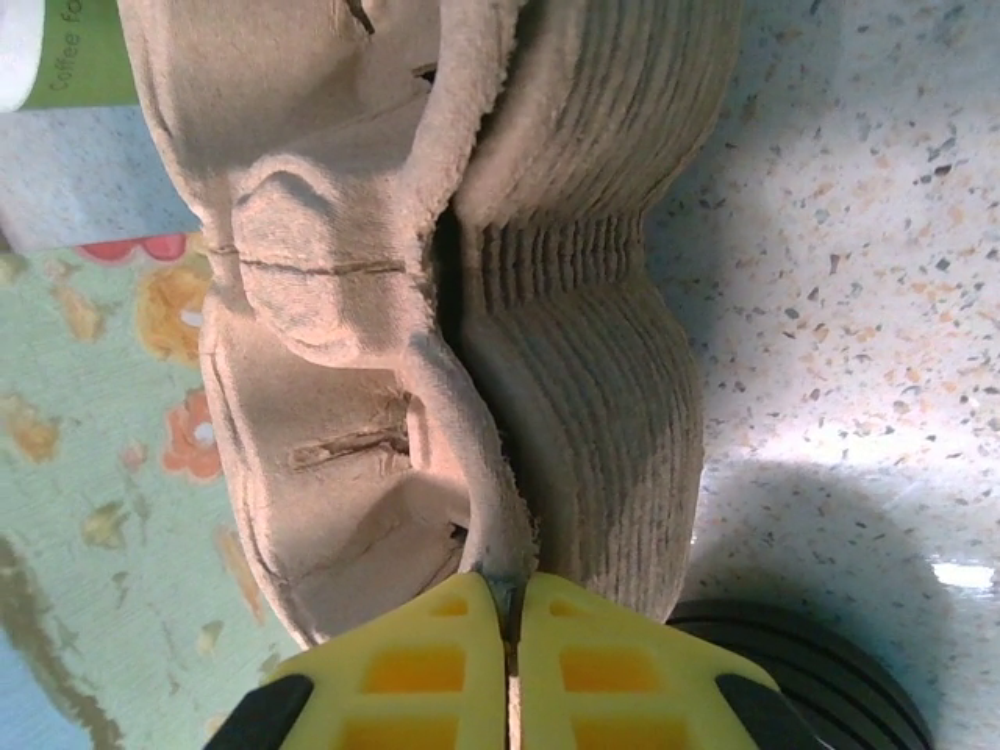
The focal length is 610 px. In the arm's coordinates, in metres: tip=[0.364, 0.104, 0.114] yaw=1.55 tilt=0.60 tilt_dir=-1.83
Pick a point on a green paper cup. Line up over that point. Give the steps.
Green paper cup: at (64, 58)
Where the gripper would land: (714, 401)
Gap right in the image ≈ -0.141 m
Gap up in the image ≈ 0.092 m
Image right, in the arm's axes = (cos(yaw), sin(yaw)) = (cos(1.55), sin(1.55)) = (0.021, 1.000)
Image up, in the arm's axes = (-sin(yaw), cos(yaw)) = (-1.000, 0.021)
Move = gap right × image right + gap up × image up = -0.141 × (0.021, 1.000) + 0.092 × (-1.000, 0.021) = (-0.095, -0.139) m
New position = tip + move = (0.364, 0.104) + (-0.095, -0.139) = (0.269, -0.035) m
Length of the move = √((-0.095)² + (-0.139)²) = 0.168 m
Lined up to begin with (within 0.02 m)? 0.168 ≥ 0.02, so no
